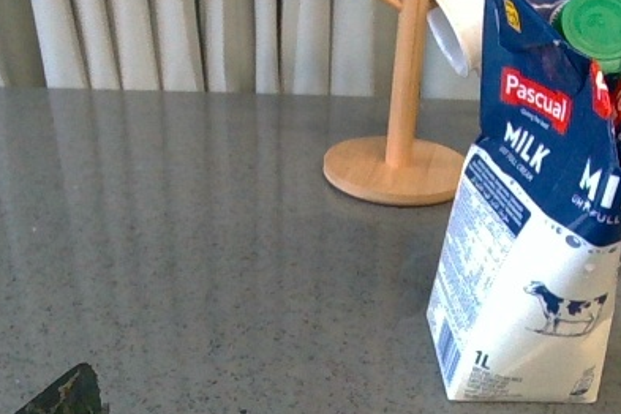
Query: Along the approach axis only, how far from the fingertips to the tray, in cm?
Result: tray not visible
